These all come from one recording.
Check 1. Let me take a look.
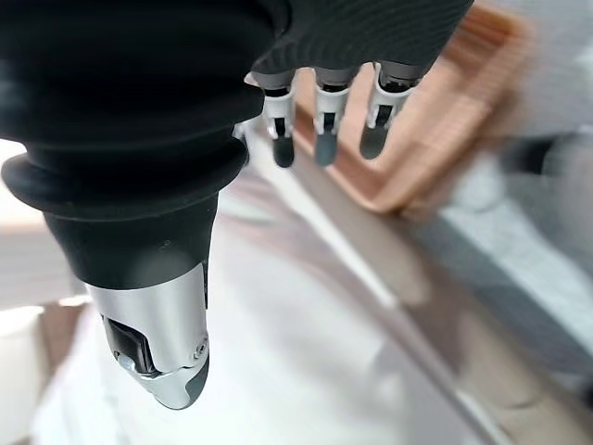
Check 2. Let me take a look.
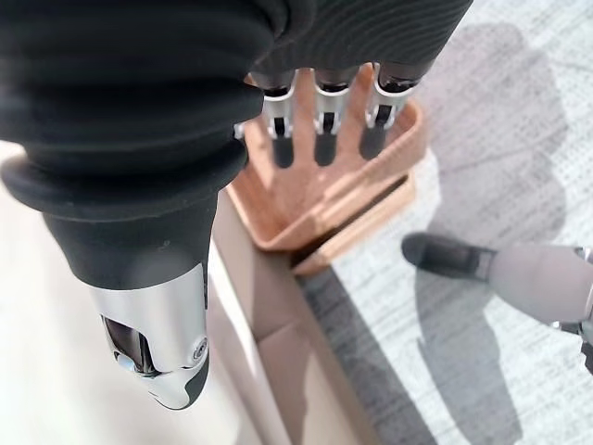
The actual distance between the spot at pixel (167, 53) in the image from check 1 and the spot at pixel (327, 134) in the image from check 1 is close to 6.0 inches.
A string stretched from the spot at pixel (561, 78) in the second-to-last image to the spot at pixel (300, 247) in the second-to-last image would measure 21.6 inches.
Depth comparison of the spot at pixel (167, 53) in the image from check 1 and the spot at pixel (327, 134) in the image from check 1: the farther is the spot at pixel (327, 134) in the image from check 1.
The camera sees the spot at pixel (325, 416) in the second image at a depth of 14.9 inches.
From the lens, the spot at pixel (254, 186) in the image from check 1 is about 22.5 inches away.
